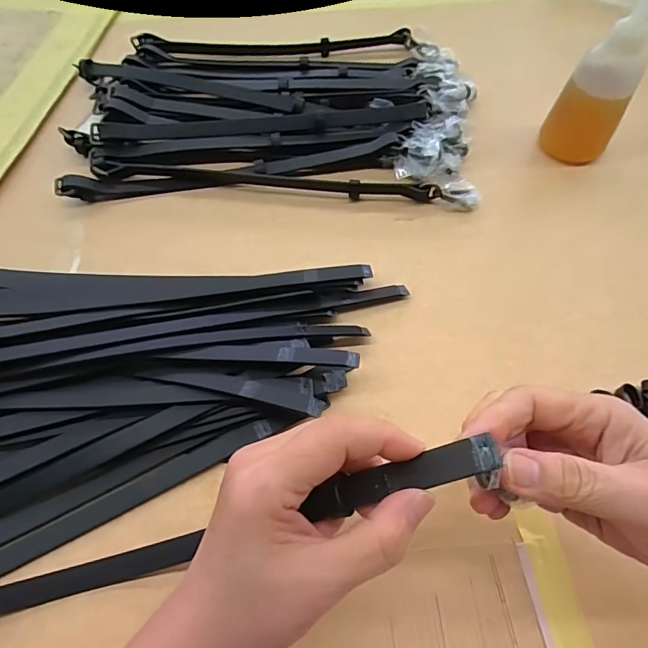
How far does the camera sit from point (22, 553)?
28.3 cm

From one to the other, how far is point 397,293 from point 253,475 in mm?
235

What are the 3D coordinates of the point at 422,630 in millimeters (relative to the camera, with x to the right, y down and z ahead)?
(58, 182, 267)

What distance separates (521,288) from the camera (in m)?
0.397

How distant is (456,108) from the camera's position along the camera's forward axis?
1.558 feet

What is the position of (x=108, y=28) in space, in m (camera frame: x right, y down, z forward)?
(-0.302, -0.415, 0.629)

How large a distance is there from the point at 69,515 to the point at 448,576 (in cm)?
24.8

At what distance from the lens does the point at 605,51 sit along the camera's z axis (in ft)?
1.326

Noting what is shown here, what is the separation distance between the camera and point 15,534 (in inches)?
11.28

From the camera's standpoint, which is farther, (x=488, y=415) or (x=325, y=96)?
(x=325, y=96)

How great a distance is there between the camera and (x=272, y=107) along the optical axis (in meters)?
0.489

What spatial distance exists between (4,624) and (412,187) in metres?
0.455

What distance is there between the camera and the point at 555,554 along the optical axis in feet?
0.931

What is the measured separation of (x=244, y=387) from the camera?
1.041ft

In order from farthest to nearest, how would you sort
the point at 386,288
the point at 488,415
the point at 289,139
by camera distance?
1. the point at 289,139
2. the point at 386,288
3. the point at 488,415

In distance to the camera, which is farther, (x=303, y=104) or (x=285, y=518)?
(x=303, y=104)

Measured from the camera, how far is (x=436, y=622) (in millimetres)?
268

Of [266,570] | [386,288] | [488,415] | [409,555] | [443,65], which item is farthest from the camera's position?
[443,65]

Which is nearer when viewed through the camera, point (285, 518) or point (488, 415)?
point (285, 518)

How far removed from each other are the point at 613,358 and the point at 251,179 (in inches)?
14.37

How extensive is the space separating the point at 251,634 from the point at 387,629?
123 millimetres

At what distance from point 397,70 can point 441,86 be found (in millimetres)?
87

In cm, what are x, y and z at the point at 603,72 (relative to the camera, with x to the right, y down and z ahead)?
(25.7, -23.0, 41.1)
